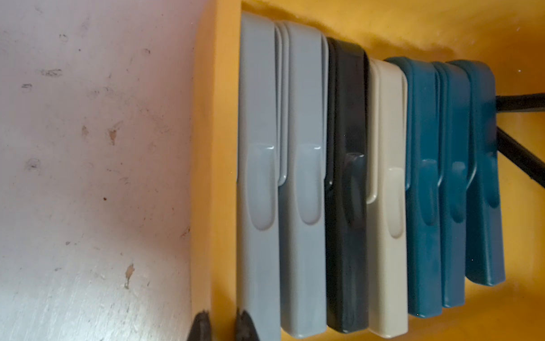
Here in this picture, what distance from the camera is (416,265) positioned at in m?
0.182

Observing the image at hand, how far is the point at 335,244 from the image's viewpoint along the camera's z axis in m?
0.153

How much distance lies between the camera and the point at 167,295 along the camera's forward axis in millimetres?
145

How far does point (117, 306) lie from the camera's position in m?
0.132

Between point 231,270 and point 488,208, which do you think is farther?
point 488,208

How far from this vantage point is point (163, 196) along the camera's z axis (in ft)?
0.467

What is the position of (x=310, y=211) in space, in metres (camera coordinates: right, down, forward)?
(0.015, 0.017, 0.141)

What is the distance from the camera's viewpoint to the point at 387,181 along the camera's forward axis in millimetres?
166

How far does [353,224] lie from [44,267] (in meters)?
0.142

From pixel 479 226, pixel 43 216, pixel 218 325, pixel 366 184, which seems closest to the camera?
pixel 218 325

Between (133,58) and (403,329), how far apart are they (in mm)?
185

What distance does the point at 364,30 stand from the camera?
0.194 m

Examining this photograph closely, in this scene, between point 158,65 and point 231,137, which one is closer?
point 231,137

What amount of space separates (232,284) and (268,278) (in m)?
0.047

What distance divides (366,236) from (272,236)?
0.189 ft

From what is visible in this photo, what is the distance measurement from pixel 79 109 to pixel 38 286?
73 millimetres

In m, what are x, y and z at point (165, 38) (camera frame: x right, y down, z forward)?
(-0.053, -0.061, 0.140)

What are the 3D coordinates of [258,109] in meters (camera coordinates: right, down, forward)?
(-0.006, -0.023, 0.124)

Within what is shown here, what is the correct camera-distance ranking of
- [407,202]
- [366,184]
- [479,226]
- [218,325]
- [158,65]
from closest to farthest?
[218,325] < [158,65] < [366,184] < [407,202] < [479,226]

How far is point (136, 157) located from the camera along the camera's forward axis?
0.134 m

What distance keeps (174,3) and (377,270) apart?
162 millimetres

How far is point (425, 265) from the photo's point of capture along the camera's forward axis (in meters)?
0.184
